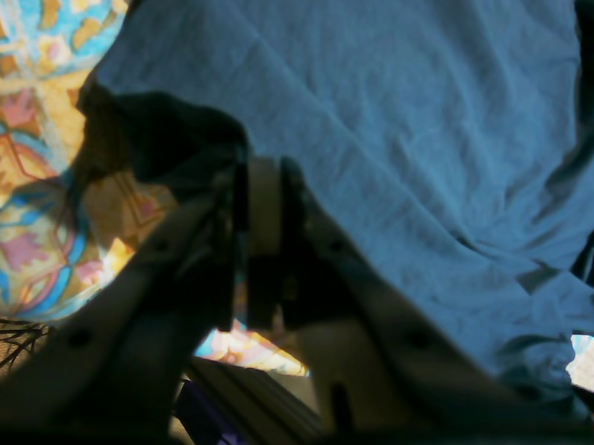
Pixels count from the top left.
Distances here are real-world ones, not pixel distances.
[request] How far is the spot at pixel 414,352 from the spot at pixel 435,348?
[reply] 4 mm
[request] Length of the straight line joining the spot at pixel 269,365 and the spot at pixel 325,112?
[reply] 148 mm
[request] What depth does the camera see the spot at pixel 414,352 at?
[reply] 64 mm
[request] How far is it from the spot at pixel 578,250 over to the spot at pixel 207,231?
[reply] 481 mm
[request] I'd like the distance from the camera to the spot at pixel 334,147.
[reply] 219 mm
